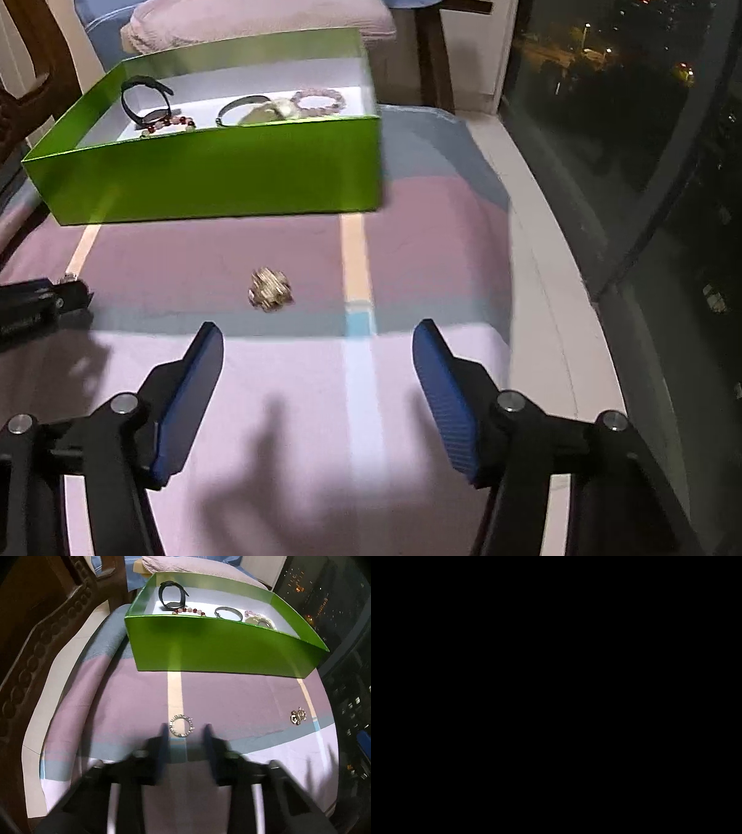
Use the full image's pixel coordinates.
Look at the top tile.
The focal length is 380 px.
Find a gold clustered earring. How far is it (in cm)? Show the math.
Pixel: (271, 289)
Edge pixels: (264, 267), (273, 311)
Span in the image = sqrt((273 - 264)^2 + (311 - 267)^2) = 45 px
Real span ≈ 2.6 cm
Distance = focal length * real span / span in the image = 380 * 2.6 / 45 = 22.0 cm
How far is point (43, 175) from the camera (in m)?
0.236
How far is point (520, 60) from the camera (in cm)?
100.4
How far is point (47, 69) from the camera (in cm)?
30.5
